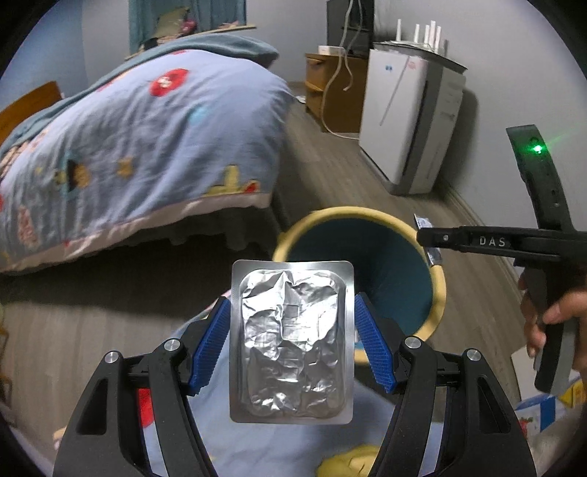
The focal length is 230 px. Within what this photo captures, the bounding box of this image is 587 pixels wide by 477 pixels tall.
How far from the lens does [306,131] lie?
1276mm

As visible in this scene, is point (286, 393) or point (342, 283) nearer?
point (286, 393)

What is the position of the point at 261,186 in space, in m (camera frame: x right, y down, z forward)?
(-0.042, -0.073, 0.286)

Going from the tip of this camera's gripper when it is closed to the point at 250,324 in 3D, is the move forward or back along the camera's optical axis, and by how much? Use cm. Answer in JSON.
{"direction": "back", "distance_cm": 2.2}

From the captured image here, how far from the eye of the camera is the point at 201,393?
214 millimetres

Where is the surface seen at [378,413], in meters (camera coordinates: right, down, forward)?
(0.101, 0.203, 0.197)

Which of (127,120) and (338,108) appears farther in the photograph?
(338,108)

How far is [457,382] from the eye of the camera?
0.180ft

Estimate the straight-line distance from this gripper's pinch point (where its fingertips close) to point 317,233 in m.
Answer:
0.259

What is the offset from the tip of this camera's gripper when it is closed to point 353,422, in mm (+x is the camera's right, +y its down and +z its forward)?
(69, 173, 63)

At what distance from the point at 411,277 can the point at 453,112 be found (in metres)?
0.699

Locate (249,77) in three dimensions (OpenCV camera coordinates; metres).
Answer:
(-0.070, -0.261, 0.283)

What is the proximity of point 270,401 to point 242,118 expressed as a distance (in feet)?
0.993

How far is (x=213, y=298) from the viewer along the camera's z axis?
0.558 meters

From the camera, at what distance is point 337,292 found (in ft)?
0.380

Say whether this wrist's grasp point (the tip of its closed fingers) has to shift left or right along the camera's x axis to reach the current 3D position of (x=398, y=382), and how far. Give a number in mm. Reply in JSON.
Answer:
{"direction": "right", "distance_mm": 34}

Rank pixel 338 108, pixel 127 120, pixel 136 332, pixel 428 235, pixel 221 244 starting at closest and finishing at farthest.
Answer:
pixel 428 235 < pixel 127 120 < pixel 136 332 < pixel 221 244 < pixel 338 108

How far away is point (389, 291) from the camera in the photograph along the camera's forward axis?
1.433 feet

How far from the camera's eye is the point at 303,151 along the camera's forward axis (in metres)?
1.085

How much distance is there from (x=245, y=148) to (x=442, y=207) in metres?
0.898

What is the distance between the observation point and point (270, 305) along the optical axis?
0.112m

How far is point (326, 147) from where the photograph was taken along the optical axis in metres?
1.131

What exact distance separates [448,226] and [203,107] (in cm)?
89.6

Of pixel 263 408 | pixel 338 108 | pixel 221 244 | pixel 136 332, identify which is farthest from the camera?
pixel 338 108

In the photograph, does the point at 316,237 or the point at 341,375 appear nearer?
the point at 341,375

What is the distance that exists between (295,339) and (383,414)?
211 millimetres

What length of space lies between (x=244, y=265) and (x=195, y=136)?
243 mm
